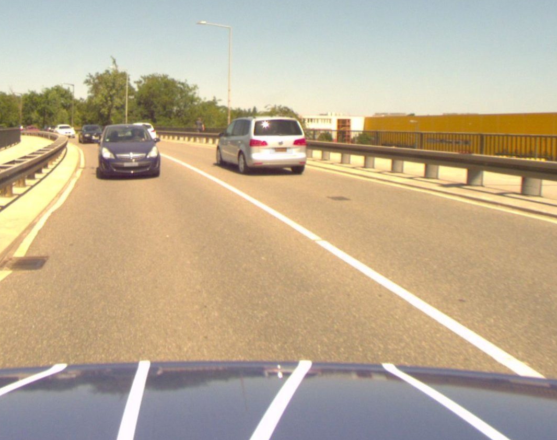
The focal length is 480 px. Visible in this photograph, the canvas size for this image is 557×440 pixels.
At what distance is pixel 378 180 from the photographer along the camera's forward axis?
13413 mm

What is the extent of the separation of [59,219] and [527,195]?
800 cm

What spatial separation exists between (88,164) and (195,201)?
353 inches

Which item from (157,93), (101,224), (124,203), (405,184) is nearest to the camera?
(101,224)

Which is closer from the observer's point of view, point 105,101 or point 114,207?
point 114,207

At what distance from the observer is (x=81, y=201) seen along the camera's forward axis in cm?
943

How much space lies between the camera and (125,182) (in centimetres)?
1245

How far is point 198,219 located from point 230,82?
2791 cm

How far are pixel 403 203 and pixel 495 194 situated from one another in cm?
208

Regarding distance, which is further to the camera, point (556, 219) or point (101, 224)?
point (556, 219)

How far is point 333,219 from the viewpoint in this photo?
8.60 metres

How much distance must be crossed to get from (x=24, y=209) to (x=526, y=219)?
8238 millimetres

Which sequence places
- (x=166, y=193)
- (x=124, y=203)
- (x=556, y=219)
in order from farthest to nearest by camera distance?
(x=166, y=193) → (x=124, y=203) → (x=556, y=219)

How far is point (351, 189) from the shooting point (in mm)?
12213

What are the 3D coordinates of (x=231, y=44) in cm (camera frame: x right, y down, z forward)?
(-324, -1259, 3367)

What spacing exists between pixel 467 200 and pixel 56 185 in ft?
29.0

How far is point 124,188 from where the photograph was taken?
442 inches

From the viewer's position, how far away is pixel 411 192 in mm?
11555

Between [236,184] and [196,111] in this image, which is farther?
[196,111]

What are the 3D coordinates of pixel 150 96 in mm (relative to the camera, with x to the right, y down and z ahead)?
(-16414, -15593, 59282)

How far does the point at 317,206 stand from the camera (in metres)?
9.58

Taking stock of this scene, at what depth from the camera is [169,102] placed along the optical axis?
195 ft

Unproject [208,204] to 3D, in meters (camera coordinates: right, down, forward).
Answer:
(-1.39, -0.26, 9.60)
